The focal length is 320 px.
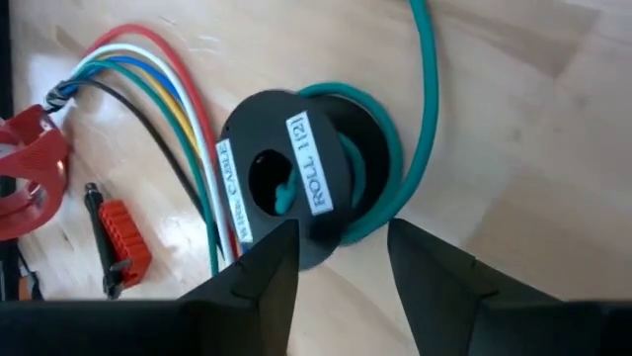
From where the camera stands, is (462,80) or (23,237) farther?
(23,237)

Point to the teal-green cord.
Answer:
(394, 172)

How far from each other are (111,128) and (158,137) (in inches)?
3.20

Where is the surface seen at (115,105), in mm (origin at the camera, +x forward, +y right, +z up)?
(265, -167, 58)

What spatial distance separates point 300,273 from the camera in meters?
0.165

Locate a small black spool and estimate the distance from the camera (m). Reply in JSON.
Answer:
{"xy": [296, 177], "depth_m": 0.115}

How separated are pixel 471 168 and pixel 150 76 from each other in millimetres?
212

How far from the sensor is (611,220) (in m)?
0.090

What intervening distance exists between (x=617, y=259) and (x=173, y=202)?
23.5cm

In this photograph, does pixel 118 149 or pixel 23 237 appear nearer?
pixel 118 149

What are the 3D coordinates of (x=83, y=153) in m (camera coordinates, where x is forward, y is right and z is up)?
(0.322, -0.235, 0.022)

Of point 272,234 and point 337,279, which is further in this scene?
point 337,279

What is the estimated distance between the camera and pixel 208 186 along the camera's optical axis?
201 millimetres

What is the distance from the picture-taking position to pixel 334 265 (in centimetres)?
15.1

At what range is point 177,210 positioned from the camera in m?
0.229

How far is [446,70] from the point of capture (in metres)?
0.111

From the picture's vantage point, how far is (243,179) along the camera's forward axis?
12.8cm

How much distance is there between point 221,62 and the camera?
0.595 ft

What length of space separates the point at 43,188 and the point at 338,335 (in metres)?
0.355
